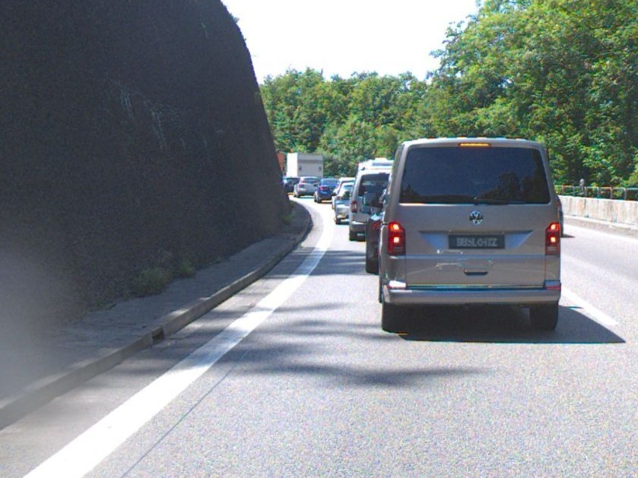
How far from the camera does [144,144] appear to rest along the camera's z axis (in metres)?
18.1

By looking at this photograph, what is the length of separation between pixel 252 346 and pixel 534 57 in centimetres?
5721

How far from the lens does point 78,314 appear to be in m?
12.7

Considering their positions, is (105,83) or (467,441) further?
(105,83)

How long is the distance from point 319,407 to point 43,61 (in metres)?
6.99

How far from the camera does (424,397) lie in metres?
8.67

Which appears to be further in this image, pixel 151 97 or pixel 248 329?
pixel 151 97

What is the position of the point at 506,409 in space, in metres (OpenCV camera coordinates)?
(1.26, 1.10, 8.24)

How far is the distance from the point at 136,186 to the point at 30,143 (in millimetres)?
4110

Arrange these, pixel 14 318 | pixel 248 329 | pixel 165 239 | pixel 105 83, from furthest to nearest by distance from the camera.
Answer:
pixel 165 239 → pixel 105 83 → pixel 248 329 → pixel 14 318

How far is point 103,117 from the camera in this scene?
16.0m

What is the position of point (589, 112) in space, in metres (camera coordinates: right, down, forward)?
(13.60, -6.04, 60.70)

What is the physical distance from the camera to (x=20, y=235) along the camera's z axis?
38.2ft

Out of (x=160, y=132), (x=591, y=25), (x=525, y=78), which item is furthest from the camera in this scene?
(x=525, y=78)

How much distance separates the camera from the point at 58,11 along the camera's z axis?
1505 cm

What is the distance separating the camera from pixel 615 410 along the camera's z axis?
8117mm

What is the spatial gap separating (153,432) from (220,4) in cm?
2994

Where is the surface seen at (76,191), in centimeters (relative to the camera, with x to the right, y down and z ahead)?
(-264, -50, 1388)

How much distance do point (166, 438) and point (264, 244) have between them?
19.6 metres

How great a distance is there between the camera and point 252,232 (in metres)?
27.8

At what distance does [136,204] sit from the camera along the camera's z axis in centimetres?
1650

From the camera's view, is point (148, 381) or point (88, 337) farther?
point (88, 337)

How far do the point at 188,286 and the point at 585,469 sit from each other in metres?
10.5
